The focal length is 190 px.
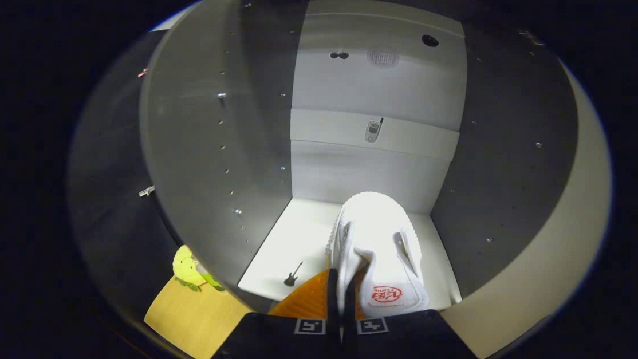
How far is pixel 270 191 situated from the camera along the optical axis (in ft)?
1.076

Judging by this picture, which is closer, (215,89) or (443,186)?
(215,89)

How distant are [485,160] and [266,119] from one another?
0.354 metres

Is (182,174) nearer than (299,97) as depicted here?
Yes

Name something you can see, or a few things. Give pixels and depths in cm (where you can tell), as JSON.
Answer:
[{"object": "white shoe", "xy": [380, 245]}, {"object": "small guitar sticker", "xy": [291, 276], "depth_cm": 24.1}, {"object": "phone sticker", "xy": [374, 130], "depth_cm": 33.1}, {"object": "yellow-green plush toy", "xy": [191, 268]}, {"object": "cherry sticker", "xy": [339, 54], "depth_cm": 27.8}]

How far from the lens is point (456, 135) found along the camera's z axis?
29.0 centimetres

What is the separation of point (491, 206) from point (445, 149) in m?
0.174

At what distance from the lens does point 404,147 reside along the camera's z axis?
333 mm

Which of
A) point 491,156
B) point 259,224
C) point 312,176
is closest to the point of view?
point 491,156

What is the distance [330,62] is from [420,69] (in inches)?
6.74

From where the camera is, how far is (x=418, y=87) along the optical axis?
275mm

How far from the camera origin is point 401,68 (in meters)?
0.266

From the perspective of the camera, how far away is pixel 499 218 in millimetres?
158

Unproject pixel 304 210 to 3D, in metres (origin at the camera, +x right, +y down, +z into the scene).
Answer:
(-0.032, 0.076, 0.394)

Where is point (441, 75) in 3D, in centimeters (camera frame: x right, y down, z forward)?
(22.4, -23.8, 24.8)

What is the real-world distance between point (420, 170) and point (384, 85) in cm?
21.0

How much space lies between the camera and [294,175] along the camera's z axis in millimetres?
415

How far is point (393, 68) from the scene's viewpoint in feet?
0.886
